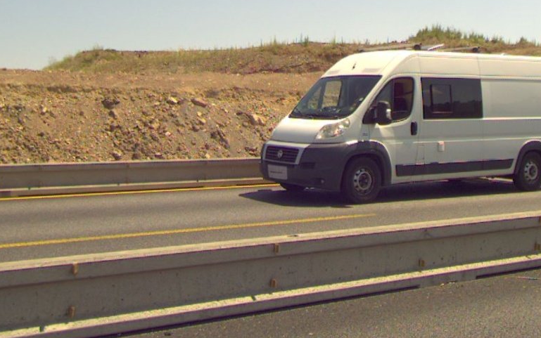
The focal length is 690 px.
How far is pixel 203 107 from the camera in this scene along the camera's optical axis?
19004 millimetres

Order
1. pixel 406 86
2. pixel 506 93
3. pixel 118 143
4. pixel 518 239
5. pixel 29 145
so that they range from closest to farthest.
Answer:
pixel 518 239
pixel 406 86
pixel 506 93
pixel 29 145
pixel 118 143

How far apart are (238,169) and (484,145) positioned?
448cm

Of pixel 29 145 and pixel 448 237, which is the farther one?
pixel 29 145

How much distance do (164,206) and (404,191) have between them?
13.8 ft

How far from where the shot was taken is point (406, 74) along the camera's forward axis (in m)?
11.5

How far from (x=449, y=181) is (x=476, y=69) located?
2.17 meters

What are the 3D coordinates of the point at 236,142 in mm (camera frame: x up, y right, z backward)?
(688, -910, -18477)

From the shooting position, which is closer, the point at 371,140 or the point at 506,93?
the point at 371,140

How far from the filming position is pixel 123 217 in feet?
28.7

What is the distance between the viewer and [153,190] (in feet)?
38.2

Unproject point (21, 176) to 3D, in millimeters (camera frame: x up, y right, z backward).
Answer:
(-115, -4001, -11039)

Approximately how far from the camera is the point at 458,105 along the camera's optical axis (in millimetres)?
14583

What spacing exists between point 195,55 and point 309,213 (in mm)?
53939

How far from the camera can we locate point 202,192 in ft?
36.5

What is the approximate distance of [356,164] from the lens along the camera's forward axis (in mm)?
11035

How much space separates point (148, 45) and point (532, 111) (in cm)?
6217

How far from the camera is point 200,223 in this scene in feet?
27.7

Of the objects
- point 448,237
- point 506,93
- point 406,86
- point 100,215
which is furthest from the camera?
point 506,93

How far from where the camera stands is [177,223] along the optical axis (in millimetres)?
8409

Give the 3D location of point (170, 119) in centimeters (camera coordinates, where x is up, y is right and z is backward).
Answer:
(124, -261, -1795)

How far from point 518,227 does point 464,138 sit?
18.5 ft
